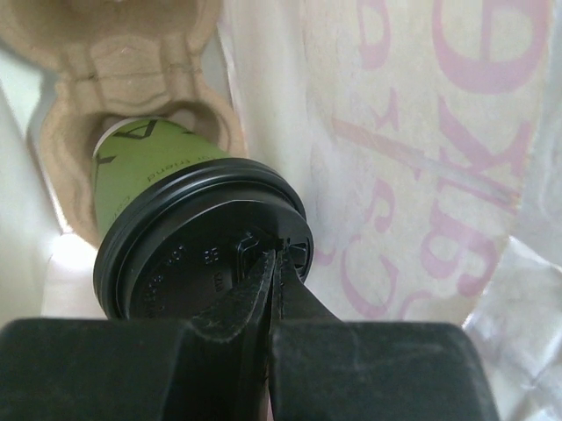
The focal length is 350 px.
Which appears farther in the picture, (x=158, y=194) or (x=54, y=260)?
(x=54, y=260)

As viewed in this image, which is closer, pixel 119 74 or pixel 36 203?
pixel 119 74

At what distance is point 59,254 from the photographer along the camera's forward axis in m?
0.233

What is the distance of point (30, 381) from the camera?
0.099 ft

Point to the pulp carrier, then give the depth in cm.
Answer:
[79,53], 17.2 cm

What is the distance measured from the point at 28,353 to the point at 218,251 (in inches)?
3.86

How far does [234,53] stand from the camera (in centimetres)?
24.4

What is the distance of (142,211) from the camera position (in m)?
0.119

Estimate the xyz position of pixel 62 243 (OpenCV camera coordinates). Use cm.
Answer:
(-15.2, 2.4, 23.1)

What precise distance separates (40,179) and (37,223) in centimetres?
3.0

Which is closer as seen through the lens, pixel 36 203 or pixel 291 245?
pixel 291 245

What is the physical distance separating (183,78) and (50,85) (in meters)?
0.076

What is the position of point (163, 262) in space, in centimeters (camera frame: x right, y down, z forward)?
(-4.3, 1.9, 11.9)

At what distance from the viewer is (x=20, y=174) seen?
0.204 metres

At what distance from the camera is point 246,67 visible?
9.94 inches

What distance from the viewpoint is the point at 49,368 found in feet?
0.101

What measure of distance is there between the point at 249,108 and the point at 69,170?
132 mm

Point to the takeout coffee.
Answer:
[140,167]

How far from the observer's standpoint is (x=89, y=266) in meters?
0.246
